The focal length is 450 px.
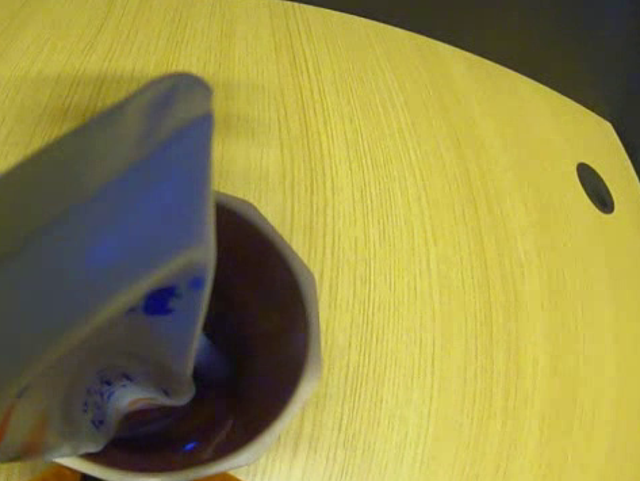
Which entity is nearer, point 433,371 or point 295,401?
point 295,401

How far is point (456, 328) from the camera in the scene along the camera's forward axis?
9.37 inches

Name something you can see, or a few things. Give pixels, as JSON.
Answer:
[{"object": "toothpaste tube", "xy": [20, 312]}, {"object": "cup", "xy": [298, 312]}]

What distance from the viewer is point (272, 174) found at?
235 mm

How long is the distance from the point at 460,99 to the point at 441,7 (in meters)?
0.09

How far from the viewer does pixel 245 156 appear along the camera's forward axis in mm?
235

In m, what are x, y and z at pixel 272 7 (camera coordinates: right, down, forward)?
(-0.016, -0.210, 0.308)

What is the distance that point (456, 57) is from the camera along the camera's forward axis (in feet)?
1.20

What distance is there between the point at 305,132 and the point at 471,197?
12.2 centimetres

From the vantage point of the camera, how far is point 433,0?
0.30 meters

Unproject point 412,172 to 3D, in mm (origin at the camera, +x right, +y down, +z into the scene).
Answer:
(62, -47, 273)

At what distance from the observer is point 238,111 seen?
0.25 metres

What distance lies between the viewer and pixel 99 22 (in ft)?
0.82

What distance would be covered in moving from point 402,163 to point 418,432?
0.17 meters

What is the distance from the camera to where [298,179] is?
0.786 feet

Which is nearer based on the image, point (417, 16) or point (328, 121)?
point (328, 121)

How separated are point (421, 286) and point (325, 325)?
0.212 ft

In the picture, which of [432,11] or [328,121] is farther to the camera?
[432,11]
